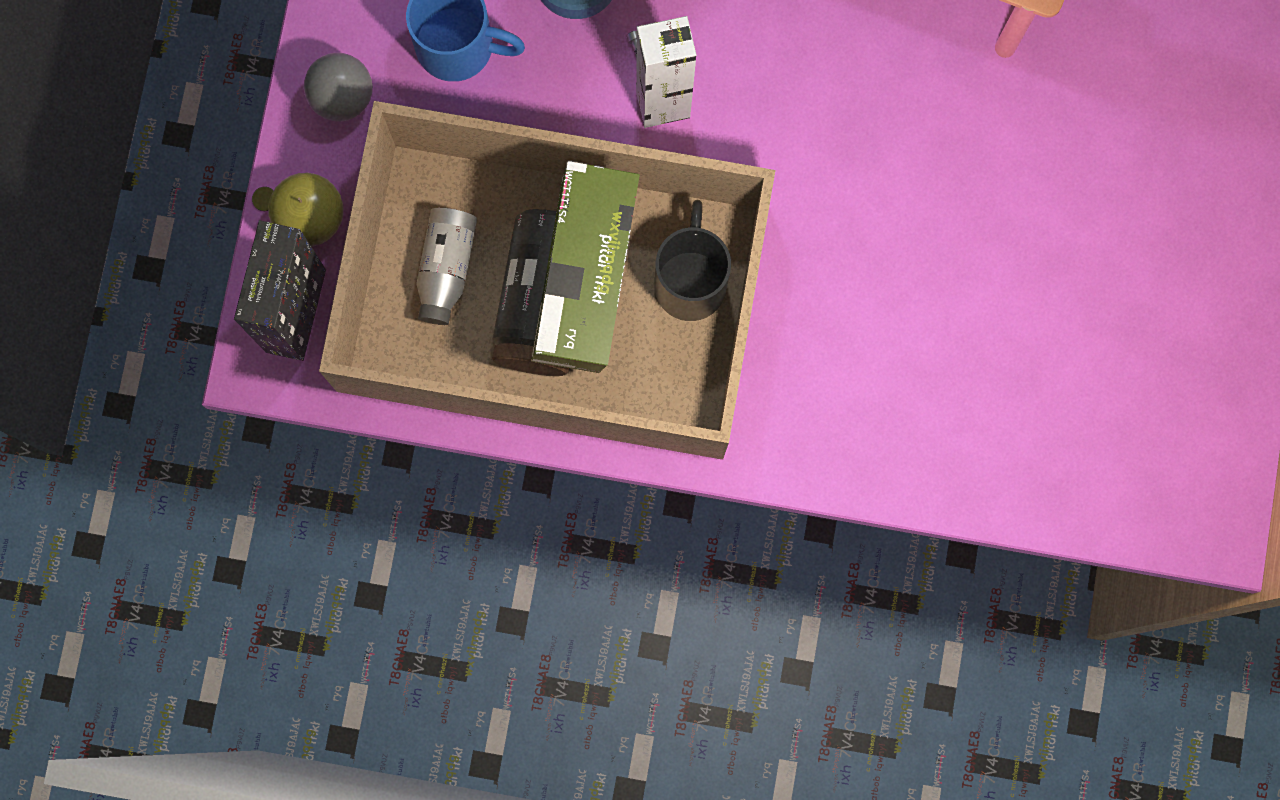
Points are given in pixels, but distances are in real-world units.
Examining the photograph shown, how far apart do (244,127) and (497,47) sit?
910mm

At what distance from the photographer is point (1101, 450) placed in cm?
206.4

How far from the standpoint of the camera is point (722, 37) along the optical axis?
2.126 metres

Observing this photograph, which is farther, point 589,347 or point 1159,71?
point 1159,71

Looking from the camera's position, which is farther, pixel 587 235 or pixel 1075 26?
pixel 1075 26

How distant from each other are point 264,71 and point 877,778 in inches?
49.71

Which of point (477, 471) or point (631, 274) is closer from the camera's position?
point (631, 274)

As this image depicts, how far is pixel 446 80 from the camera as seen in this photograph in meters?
2.116

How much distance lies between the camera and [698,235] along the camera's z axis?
2010mm

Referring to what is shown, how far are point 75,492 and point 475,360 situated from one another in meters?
0.980

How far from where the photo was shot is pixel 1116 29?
2.129 m

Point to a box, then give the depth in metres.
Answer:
[280, 290], 1.908 metres

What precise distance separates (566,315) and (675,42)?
26.5 cm

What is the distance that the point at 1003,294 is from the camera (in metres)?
2.087

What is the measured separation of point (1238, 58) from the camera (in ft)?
6.973

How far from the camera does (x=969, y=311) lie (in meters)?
2.084

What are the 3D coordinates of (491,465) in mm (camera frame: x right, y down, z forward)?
(-198, 87, 2844)

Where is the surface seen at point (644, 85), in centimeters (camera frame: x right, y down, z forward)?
(0.4, -29.3, 198.4)
